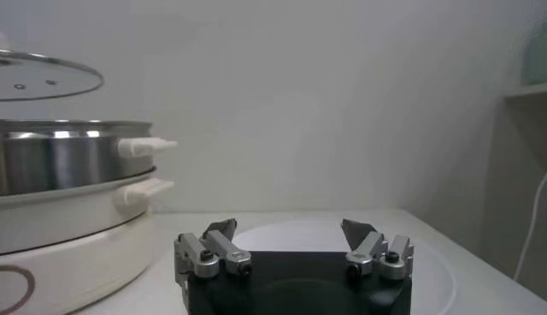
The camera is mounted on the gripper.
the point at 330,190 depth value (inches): 28.6
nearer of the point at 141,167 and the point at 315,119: point at 141,167
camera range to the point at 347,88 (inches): 27.3
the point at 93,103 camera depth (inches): 27.4
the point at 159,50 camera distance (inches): 26.7
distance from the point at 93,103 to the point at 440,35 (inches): 34.5
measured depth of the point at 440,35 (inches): 26.8
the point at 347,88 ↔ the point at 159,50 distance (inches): 18.6
